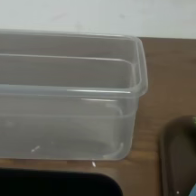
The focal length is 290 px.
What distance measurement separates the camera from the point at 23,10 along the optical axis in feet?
1.945

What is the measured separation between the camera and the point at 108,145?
31.5cm

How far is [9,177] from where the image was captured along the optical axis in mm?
264

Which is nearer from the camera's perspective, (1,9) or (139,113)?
(139,113)

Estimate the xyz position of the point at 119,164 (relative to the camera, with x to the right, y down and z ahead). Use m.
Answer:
(0.024, 0.073, 0.323)

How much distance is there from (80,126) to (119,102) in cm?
5.0

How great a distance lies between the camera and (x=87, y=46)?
1.218 ft

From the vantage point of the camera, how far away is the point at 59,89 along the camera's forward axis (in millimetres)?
267

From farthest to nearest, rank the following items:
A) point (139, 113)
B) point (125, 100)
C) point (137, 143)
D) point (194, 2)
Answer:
1. point (194, 2)
2. point (139, 113)
3. point (137, 143)
4. point (125, 100)

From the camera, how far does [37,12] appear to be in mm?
595

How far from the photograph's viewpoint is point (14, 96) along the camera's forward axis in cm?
27.4

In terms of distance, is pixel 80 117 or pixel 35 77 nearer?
pixel 80 117

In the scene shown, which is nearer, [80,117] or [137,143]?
[80,117]

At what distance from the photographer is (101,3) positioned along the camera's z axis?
57.6cm

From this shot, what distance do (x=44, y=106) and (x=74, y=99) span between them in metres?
0.030

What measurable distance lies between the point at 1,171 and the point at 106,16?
41.2 centimetres

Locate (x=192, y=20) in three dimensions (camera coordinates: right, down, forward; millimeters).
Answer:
(197, -161, 585)

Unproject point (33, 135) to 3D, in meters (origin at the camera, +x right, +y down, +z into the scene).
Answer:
(-0.065, 0.038, 0.311)

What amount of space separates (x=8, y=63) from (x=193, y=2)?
38.1 centimetres

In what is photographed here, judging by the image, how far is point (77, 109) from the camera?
28.3cm

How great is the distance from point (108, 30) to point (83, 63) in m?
0.246

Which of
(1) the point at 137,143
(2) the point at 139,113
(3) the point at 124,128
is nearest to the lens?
(3) the point at 124,128

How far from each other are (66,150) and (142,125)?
0.357 feet
